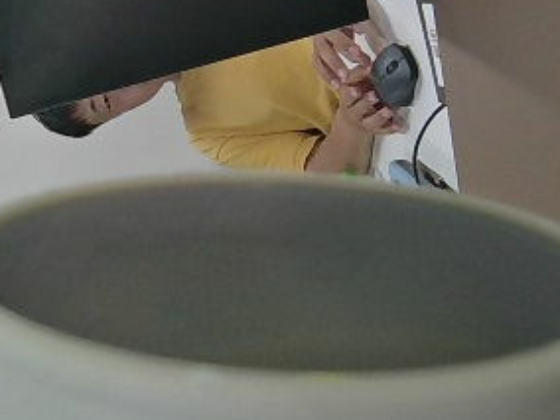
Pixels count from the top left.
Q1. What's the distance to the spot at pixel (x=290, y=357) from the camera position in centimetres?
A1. 16.1

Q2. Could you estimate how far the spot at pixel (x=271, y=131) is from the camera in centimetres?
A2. 164.5

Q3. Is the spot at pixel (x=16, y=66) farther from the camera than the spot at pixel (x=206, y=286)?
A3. Yes.

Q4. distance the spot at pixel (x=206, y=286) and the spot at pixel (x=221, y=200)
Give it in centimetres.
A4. 1.5

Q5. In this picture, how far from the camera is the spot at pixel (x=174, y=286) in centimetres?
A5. 15.3

